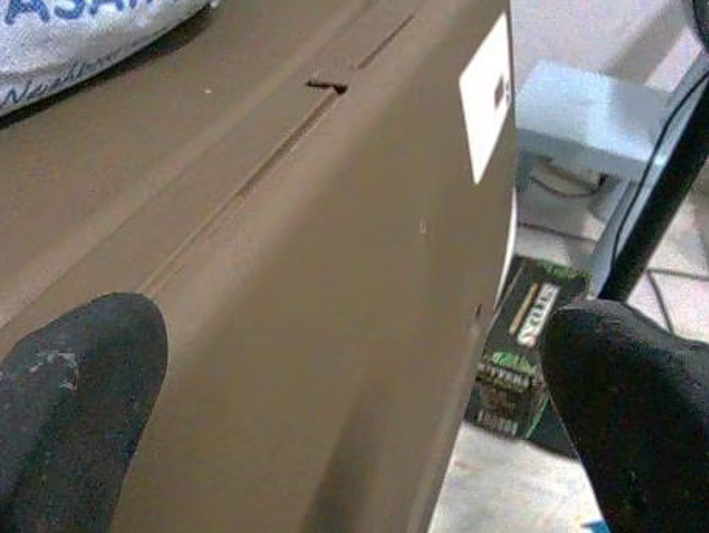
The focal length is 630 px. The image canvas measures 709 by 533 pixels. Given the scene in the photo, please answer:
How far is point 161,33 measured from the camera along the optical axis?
239 millimetres

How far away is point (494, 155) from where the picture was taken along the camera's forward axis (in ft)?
1.08

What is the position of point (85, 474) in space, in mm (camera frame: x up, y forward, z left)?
(-24, 68, 31)

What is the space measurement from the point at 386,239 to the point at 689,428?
14.8cm

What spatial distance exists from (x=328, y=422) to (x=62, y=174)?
108 mm

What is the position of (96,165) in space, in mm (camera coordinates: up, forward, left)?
(31, 187, 78)

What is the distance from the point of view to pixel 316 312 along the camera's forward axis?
0.17m

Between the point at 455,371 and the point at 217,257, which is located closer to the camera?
the point at 217,257

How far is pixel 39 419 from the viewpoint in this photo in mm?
60

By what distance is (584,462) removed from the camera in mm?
91

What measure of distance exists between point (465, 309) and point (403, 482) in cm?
9.6

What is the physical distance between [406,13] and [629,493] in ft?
0.72

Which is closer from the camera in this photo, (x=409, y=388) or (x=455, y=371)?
(x=409, y=388)

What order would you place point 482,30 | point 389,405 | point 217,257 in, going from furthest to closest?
point 482,30, point 389,405, point 217,257

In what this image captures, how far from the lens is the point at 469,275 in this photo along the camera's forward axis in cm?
30.8

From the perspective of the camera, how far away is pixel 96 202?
17.2 centimetres

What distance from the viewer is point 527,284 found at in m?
0.95

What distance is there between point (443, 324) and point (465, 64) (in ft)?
0.37

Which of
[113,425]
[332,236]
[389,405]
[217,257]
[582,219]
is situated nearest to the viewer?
[113,425]

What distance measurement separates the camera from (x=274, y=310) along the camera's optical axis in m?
0.15

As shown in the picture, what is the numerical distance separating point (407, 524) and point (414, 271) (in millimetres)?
103

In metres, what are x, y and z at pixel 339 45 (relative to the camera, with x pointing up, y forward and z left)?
(0.080, 0.230, 0.006)

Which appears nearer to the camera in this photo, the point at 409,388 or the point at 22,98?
the point at 22,98
